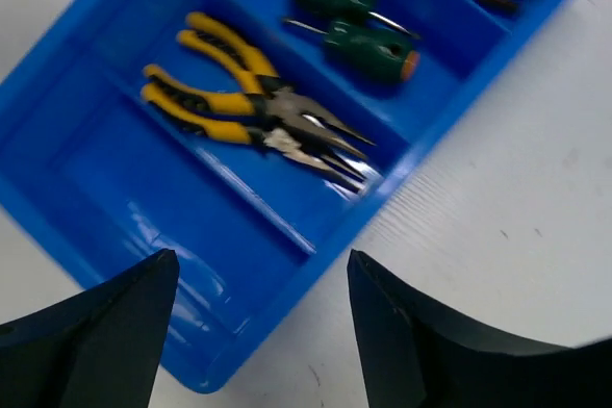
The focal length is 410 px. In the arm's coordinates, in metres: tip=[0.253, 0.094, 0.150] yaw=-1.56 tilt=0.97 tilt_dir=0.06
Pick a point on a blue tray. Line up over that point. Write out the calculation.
Blue tray: at (99, 179)
Where the gripper would land: (284, 253)
Error right in the picture ≈ -0.135 m
Error up in the picture ≈ 0.052 m
Picture right, in the arm's axes = (cos(yaw), sin(yaw)) = (cos(-1.56), sin(-1.56)) = (0.011, -1.000)
Picture up, in the arm's axes = (-sin(yaw), cos(yaw)) = (1.000, 0.011)
Move = error right * picture right + error up * picture up = -0.135 * (0.011, -1.000) + 0.052 * (1.000, 0.011) = (0.051, 0.136) m
New position = tip + move = (0.253, 0.094) + (0.051, 0.136) = (0.304, 0.230) m
Distance to move = sqrt(0.051^2 + 0.136^2) = 0.145 m
Lined up before the move (within 0.02 m)? 0.145 >= 0.02, so no
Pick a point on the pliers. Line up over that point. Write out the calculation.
Pliers: at (269, 99)
Where the gripper would land: (284, 253)
Error right in the picture ≈ -0.009 m
Error up in the picture ≈ 0.099 m
Picture right, in the arm's axes = (cos(yaw), sin(yaw)) = (cos(-1.56), sin(-1.56)) = (0.011, -1.000)
Picture up, in the arm's axes = (-sin(yaw), cos(yaw)) = (1.000, 0.011)
Move = error right * picture right + error up * picture up = -0.009 * (0.011, -1.000) + 0.099 * (1.000, 0.011) = (0.099, 0.010) m
New position = tip + move = (0.253, 0.094) + (0.099, 0.010) = (0.352, 0.104) m
Distance to move = sqrt(0.099^2 + 0.010^2) = 0.100 m
Lined up before the move (within 0.02 m)? 0.100 >= 0.02, so no
